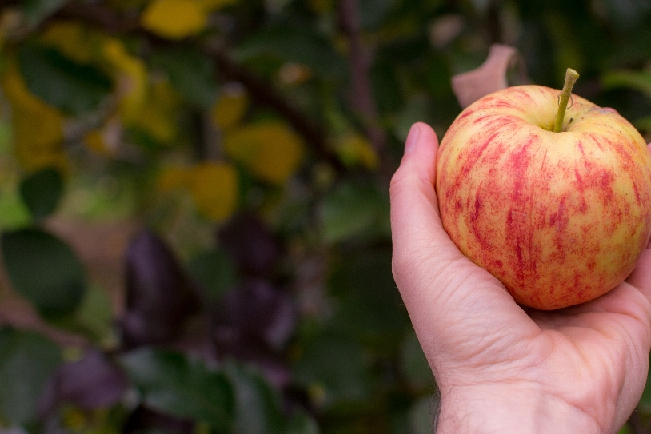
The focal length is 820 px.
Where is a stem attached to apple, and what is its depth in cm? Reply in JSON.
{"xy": [565, 97], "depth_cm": 28.1}
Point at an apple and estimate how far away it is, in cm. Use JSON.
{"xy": [546, 193], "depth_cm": 26.7}
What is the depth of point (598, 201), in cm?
26.7
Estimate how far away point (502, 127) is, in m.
0.278
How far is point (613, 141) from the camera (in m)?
0.275
